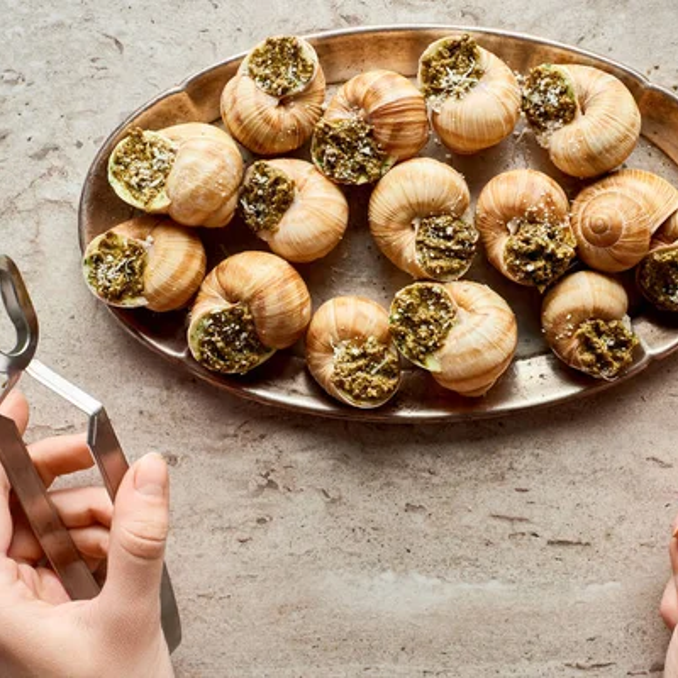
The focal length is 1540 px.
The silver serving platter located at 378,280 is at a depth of 0.56 m.
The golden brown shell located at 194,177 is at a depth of 0.53 m.
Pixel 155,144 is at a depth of 0.54 m.
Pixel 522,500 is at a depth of 0.57 m.
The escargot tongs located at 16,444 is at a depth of 0.52 m.
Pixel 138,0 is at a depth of 0.57 m.
